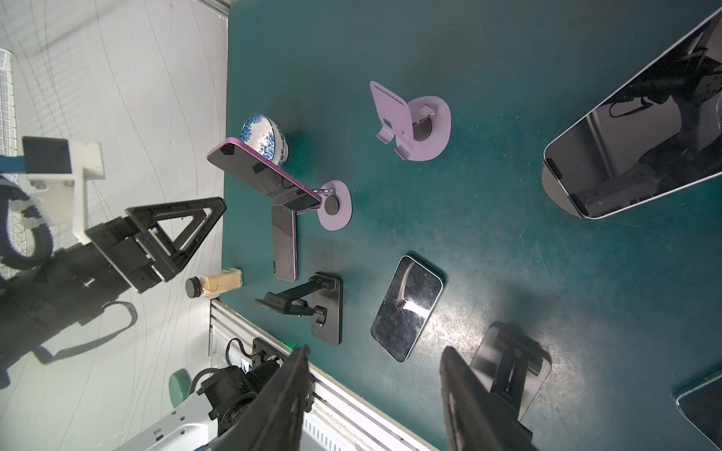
tcp to the purple phone near (234,157) along the approach axis, how far
Round it.
0.25 metres
I'm trying to aim at the purple phone near (234,157) — tell me the sideways and up/down shift. Round it.
Left by 0.17 metres; up by 0.01 metres
